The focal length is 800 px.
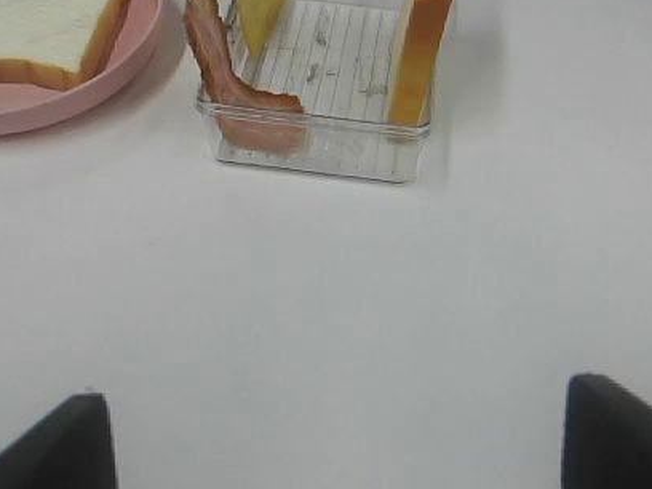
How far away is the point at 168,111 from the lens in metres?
0.498

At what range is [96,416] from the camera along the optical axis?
0.363 feet

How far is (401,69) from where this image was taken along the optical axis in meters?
0.444

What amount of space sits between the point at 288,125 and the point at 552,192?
0.158 metres

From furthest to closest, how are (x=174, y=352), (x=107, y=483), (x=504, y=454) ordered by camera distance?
(x=174, y=352) > (x=504, y=454) > (x=107, y=483)

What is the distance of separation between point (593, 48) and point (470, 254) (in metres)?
0.206

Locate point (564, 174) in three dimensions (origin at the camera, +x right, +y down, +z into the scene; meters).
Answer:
(0.141, -0.041, 0.473)

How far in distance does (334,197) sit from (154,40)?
0.529 ft

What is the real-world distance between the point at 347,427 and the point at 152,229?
0.157 metres

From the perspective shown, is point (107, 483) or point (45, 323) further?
point (45, 323)

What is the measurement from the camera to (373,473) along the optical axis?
1.171 feet

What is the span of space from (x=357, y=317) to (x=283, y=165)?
0.110 m

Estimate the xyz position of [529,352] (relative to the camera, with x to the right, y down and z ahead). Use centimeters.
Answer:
(10.1, 5.3, 39.7)

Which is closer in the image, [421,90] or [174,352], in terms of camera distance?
[174,352]

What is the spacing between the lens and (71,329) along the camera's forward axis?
398mm

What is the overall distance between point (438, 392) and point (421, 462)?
0.120ft

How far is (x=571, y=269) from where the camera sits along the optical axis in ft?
1.411

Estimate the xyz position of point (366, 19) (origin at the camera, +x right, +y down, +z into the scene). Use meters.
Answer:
(0.029, -0.159, 0.565)

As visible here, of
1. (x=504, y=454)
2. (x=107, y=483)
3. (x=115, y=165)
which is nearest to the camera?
(x=107, y=483)

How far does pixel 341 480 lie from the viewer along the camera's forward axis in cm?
35.5

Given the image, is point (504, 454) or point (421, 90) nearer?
point (504, 454)

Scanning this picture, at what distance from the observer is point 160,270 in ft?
1.385

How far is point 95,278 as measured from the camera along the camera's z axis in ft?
1.370
